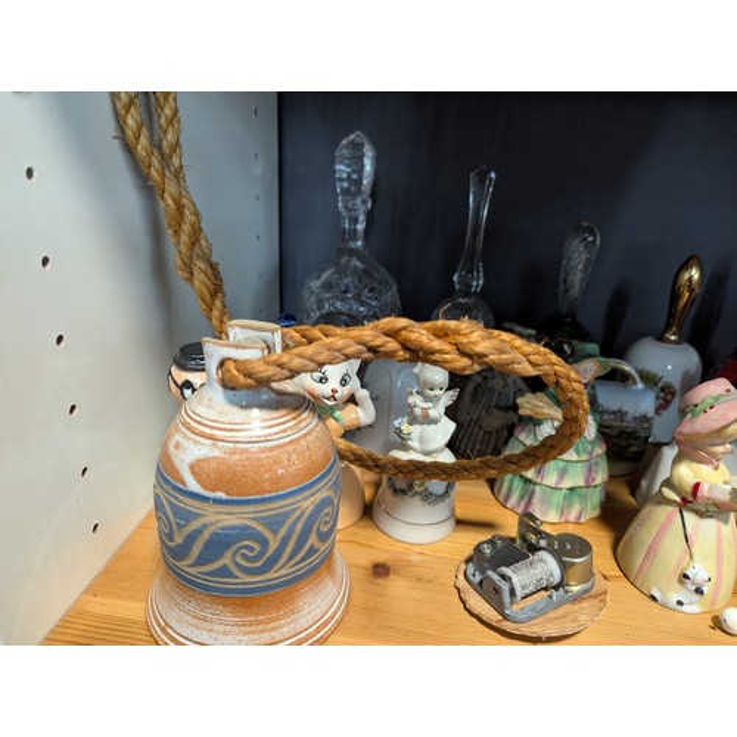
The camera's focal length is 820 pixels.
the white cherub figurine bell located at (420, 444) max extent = 10.4 cm.
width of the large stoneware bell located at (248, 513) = 8.5 cm.
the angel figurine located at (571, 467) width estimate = 6.4 cm.
